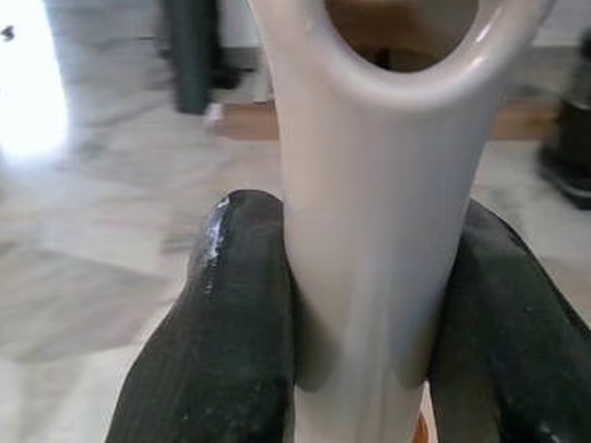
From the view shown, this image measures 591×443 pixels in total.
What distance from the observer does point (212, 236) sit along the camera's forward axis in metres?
0.08

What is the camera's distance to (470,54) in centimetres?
5.9

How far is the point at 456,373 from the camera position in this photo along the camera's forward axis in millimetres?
73

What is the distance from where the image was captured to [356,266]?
0.07m

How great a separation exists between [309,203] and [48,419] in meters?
1.10

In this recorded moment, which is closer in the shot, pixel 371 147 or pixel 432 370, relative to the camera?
pixel 371 147

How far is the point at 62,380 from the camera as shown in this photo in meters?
1.11

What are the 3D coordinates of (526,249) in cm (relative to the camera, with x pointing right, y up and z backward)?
(2.8, -0.3, -8.0)

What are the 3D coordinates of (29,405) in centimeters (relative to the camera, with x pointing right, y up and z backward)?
(-42.6, -29.4, -106.8)

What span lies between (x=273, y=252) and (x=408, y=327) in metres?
0.02

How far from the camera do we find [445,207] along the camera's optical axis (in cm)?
6.7

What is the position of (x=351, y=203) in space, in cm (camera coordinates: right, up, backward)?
(0.6, 0.2, -6.6)

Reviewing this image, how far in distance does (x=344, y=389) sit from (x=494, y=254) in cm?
2.7

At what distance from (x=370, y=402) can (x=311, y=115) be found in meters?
0.04

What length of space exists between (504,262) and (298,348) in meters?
0.03

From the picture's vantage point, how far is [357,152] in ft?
0.20

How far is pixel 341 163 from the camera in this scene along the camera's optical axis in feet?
0.21

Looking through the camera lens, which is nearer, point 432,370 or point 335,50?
point 335,50

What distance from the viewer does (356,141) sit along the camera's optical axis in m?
0.06
